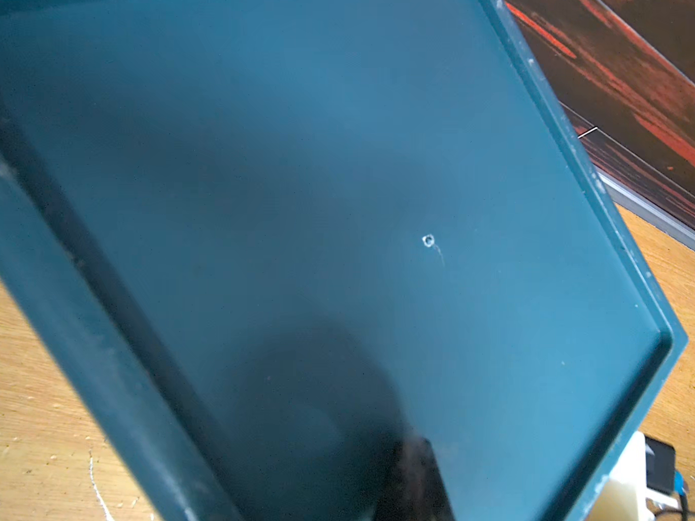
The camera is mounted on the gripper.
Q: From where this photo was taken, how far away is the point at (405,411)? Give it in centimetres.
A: 9.9
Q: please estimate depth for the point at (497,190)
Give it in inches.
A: 5.0
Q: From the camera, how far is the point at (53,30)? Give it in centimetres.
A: 9.4
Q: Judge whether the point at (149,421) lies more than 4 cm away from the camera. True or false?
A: True.
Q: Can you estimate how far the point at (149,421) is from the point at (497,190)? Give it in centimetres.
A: 12.5
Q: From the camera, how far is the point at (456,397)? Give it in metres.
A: 0.104
